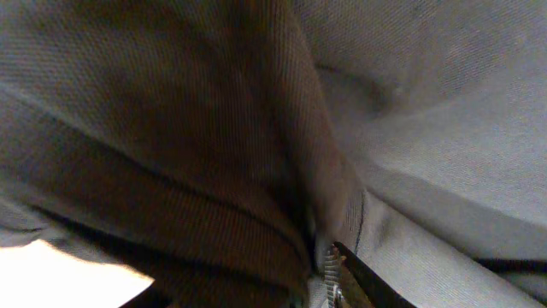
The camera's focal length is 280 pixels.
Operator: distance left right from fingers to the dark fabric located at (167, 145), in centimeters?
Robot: Maybe 3.0 cm left.
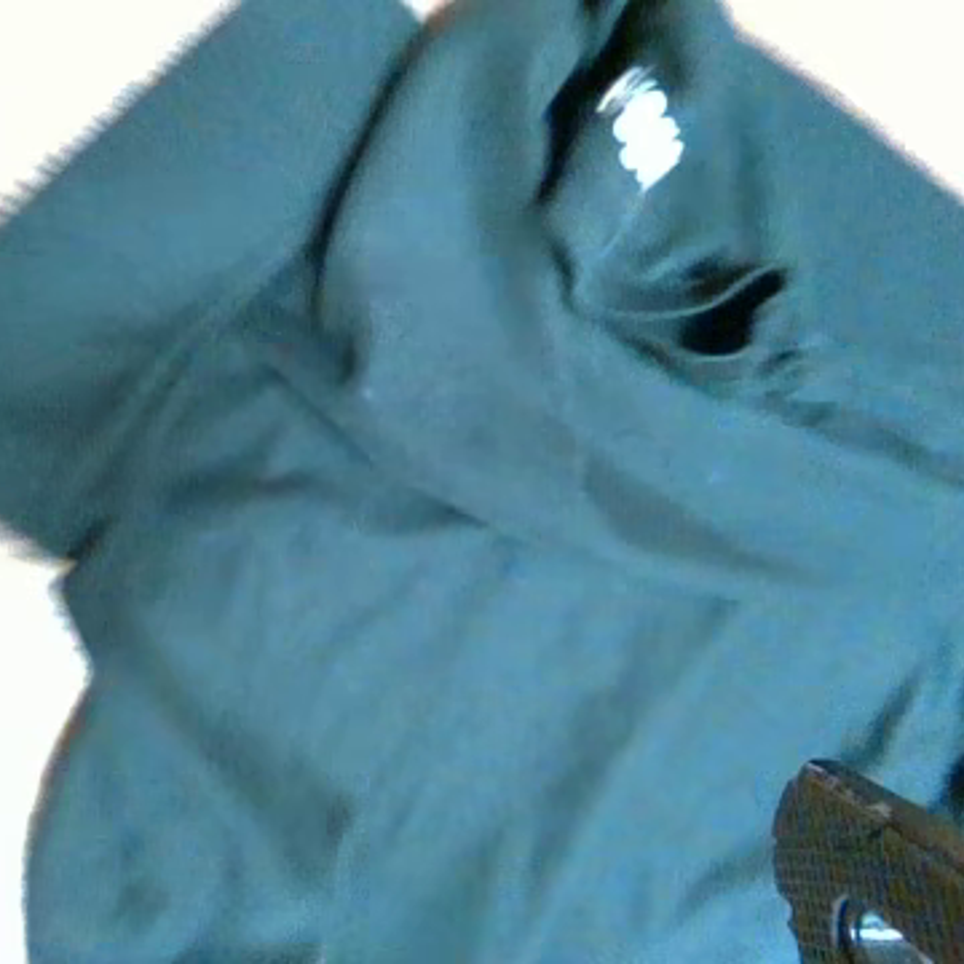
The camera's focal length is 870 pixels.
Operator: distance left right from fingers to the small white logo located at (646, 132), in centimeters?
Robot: Maybe 8.8 cm right.
